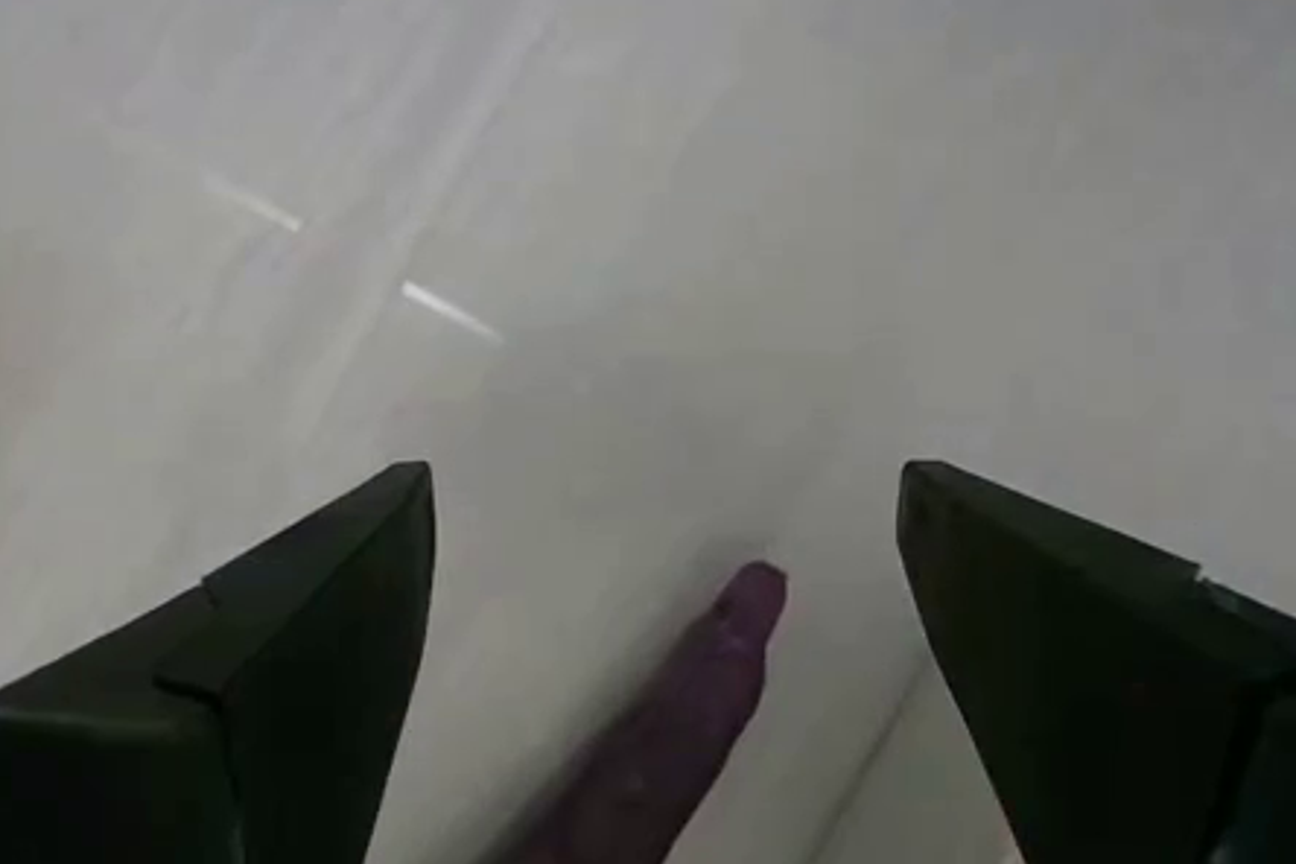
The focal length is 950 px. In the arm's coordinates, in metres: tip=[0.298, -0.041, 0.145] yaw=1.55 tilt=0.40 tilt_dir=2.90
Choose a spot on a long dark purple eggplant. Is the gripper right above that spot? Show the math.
Long dark purple eggplant: at (684, 710)
Where the gripper would land: (568, 449)
Error right in the image ≈ 0.027 m
Error up in the image ≈ -0.063 m
Image right, in the arm's axes = (cos(yaw), sin(yaw)) = (cos(1.55), sin(1.55)) = (0.021, 1.000)
Image up, in the arm's axes = (-sin(yaw), cos(yaw)) = (-1.000, 0.021)
Move = error right × image right + error up × image up = 0.027 × (0.021, 1.000) + (-0.063) × (-1.000, 0.021) = (0.064, 0.026) m
Goal = tip + move = (0.298, -0.041) + (0.064, 0.026) = (0.362, -0.015) m
Distance to move = √(0.064² + 0.026²) = 0.069 m
Lined up (within 0.02 m)? 0.069 ≥ 0.02, so no
